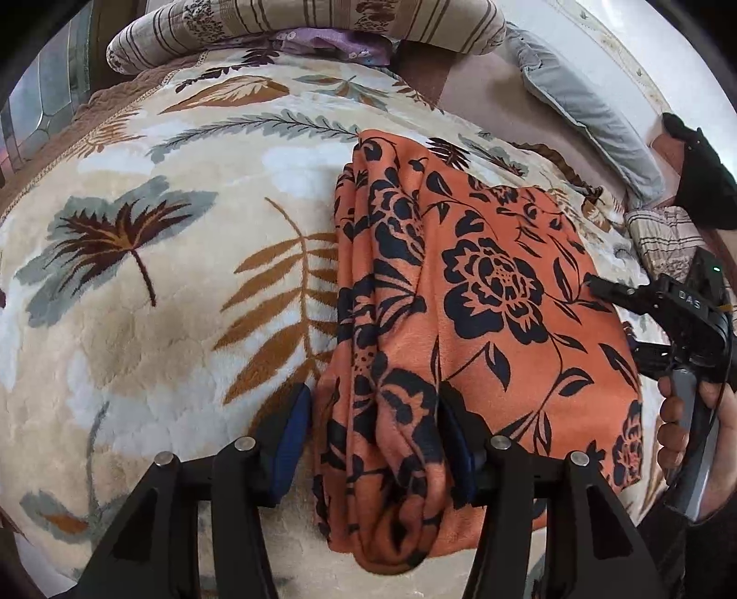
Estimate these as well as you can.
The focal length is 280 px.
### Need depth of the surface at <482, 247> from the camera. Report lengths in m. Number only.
0.141

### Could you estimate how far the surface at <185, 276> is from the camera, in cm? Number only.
12.6

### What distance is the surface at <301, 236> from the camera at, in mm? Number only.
167

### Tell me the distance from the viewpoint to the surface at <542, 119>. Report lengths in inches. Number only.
16.6

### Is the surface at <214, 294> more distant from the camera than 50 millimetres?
Yes

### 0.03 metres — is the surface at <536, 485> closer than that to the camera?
No

